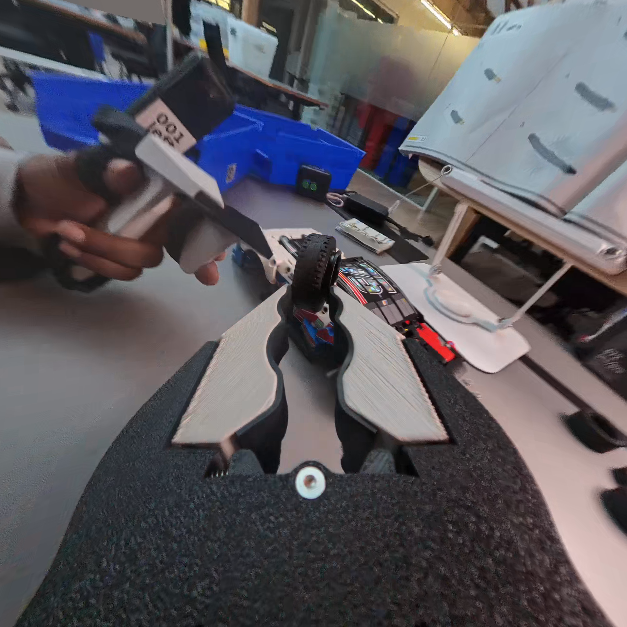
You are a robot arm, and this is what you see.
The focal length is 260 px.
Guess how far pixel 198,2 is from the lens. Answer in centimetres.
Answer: 411 cm
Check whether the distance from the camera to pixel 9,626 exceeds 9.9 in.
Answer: no
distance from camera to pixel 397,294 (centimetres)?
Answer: 26 cm
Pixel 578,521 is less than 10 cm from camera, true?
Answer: no
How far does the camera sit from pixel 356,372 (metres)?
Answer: 0.08 m
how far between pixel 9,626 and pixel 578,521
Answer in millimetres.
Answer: 361 mm
